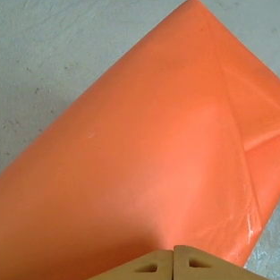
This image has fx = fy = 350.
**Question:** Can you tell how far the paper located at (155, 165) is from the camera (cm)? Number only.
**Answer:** 9.5

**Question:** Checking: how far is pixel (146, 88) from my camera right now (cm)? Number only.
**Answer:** 9.9

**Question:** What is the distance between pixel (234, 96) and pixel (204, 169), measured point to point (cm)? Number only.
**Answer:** 2.6

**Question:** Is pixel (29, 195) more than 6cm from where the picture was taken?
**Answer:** yes

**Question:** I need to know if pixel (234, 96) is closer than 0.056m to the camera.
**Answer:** no

